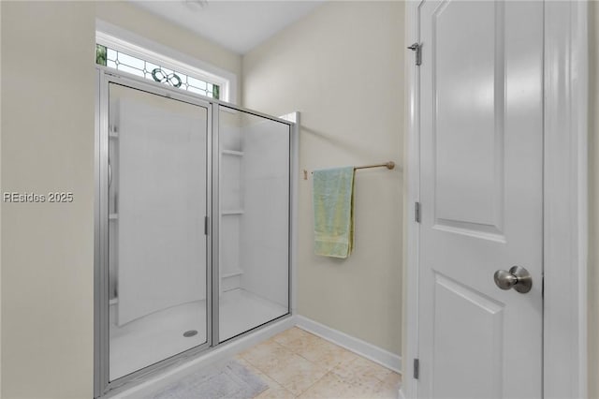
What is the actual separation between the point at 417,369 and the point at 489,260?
71 cm

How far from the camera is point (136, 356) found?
1.63 meters

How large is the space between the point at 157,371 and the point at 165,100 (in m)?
1.60

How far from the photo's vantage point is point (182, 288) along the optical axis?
1.88 m

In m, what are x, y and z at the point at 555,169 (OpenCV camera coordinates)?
(0.64, -0.08, 0.70)

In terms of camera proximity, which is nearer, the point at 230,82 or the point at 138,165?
the point at 138,165

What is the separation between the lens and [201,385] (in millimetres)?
1607

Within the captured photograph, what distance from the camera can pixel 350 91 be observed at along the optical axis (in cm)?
204

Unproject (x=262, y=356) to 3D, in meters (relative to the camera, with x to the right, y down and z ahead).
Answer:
(-0.25, 1.06, 1.91)

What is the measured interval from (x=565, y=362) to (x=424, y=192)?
0.69 meters

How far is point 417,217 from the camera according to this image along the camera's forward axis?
1271mm

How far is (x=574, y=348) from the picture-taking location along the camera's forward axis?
0.66 metres

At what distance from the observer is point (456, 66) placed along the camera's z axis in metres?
1.03

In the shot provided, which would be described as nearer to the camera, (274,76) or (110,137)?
(110,137)

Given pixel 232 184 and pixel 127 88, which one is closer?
pixel 127 88

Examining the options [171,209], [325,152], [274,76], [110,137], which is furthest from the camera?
[274,76]

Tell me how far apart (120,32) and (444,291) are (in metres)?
2.82

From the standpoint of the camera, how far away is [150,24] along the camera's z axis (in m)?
2.38

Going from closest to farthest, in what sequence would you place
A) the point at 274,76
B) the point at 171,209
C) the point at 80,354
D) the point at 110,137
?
the point at 80,354
the point at 110,137
the point at 171,209
the point at 274,76

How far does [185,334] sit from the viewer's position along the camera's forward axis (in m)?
1.84

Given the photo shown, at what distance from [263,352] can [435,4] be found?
7.15 feet

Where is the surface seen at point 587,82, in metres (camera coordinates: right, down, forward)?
(0.65, -0.26, 0.64)

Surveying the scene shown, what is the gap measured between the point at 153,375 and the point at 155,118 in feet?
4.93
